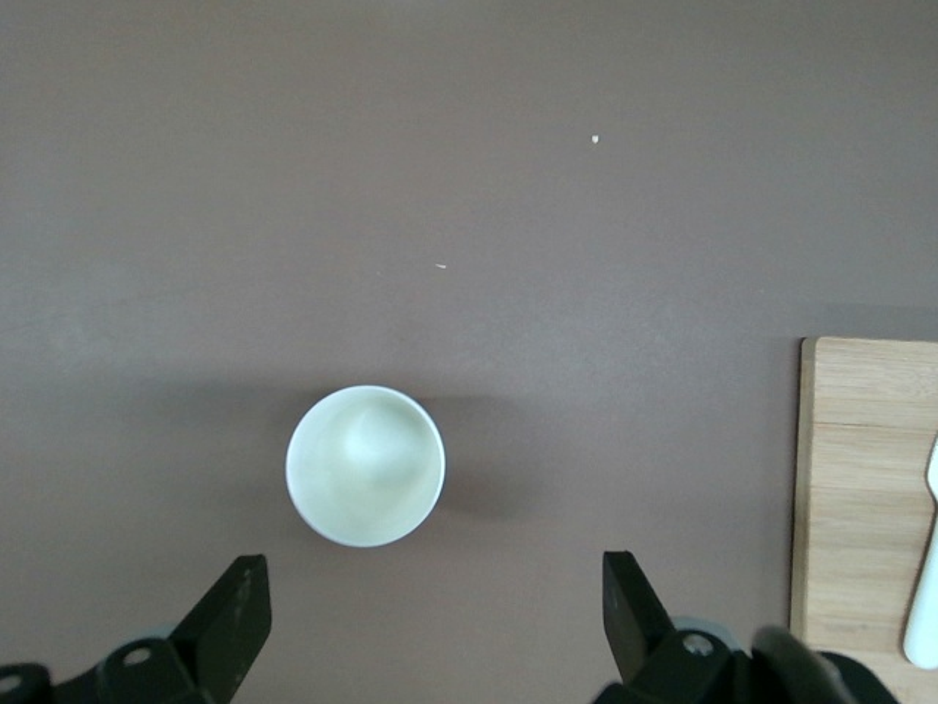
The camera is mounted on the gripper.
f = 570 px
| fingertips → the wooden cutting board at (871, 499) (meters) | 0.302 |
